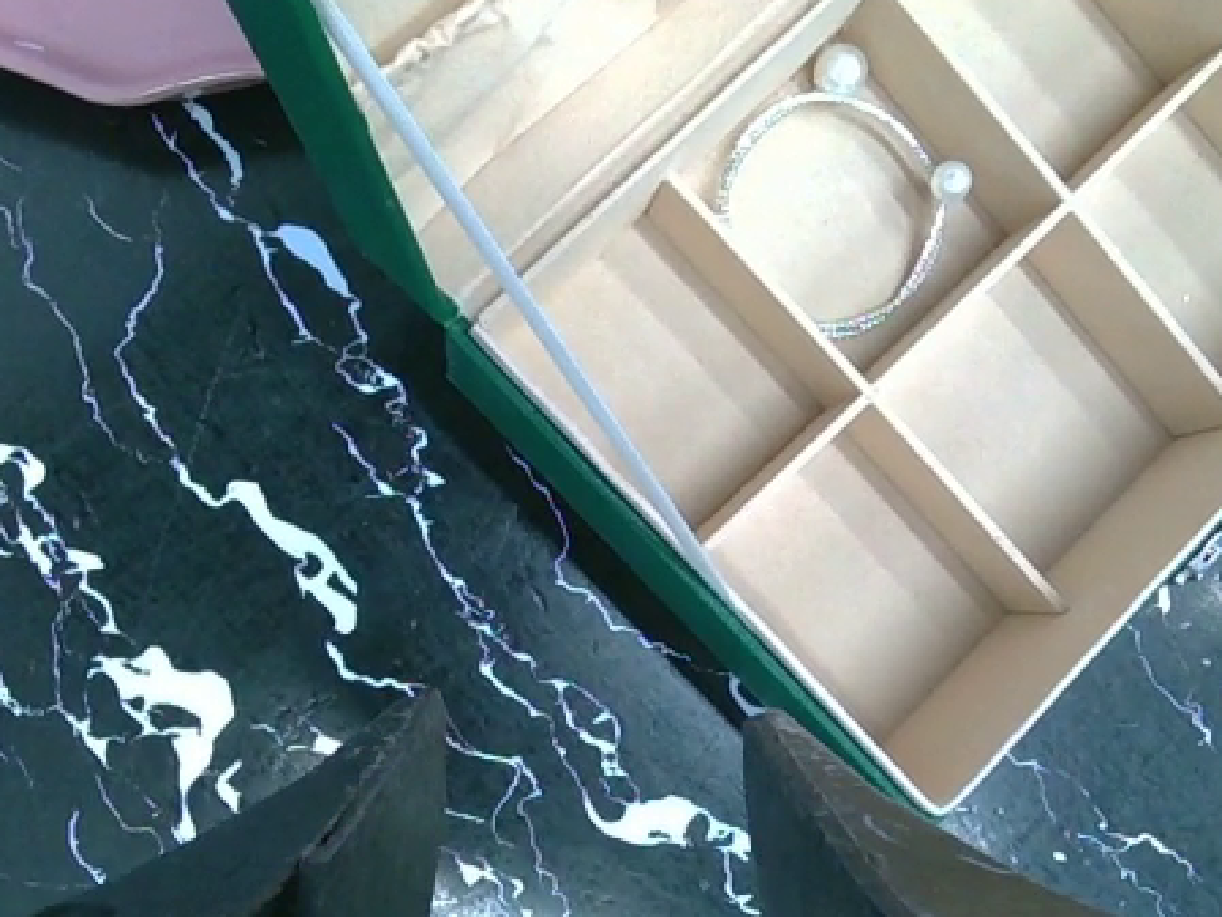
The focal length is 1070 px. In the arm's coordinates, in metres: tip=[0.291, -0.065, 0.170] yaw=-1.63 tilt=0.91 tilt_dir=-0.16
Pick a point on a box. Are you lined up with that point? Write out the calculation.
Box: pixel (932, 507)
Where the gripper would land if lowered vertically: (533, 684)
Offset right in the image: about 0.113 m
Offset up in the image: about 0.053 m
Image right, in the arm's axes = (cos(yaw), sin(yaw)) = (cos(-1.63), sin(-1.63)) = (-0.059, -0.998)
Image up, in the arm's axes = (-sin(yaw), cos(yaw)) = (0.998, -0.059)
Move = offset right * image right + offset up * image up = 0.113 * (-0.059, -0.998) + 0.053 * (0.998, -0.059) = (0.046, -0.116) m
Goal = tip + move = (0.291, -0.065) + (0.046, -0.116) = (0.337, -0.181) m
Distance to move = sqrt(0.046^2 + (-0.116)^2) = 0.125 m
Lined up (within 0.02 m)? 0.125 >= 0.02, so no
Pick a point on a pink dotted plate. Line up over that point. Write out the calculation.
Pink dotted plate: pixel (115, 20)
Where the gripper would land if lowered vertically: (533, 684)
Offset right in the image: about -0.116 m
Offset up in the image: about 0.177 m
Image right, in the arm's axes = (cos(yaw), sin(yaw)) = (cos(-1.63), sin(-1.63)) = (-0.059, -0.998)
Image up, in the arm's axes = (-sin(yaw), cos(yaw)) = (0.998, -0.059)
Move = offset right * image right + offset up * image up = -0.116 * (-0.059, -0.998) + 0.177 * (0.998, -0.059) = (0.183, 0.105) m
Goal = tip + move = (0.291, -0.065) + (0.183, 0.105) = (0.474, 0.040) m
Distance to move = sqrt(0.183^2 + 0.105^2) = 0.211 m
Lined up already (within 0.02 m)? 0.211 >= 0.02, so no
